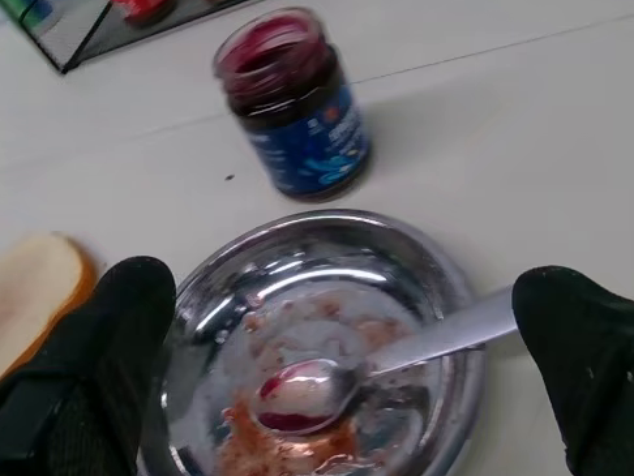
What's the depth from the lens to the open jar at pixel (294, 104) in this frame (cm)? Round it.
Approx. 23 cm.
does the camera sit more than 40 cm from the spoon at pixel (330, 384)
No.
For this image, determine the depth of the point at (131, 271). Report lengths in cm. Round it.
Approx. 9 cm.
